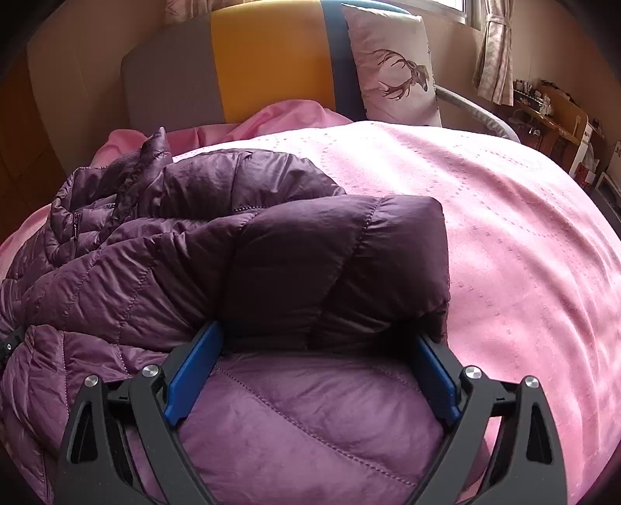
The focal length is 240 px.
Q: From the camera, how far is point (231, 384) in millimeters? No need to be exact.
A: ~84 mm
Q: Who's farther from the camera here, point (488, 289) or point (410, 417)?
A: Point (488, 289)
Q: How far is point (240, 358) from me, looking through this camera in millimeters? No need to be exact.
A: ~102 mm
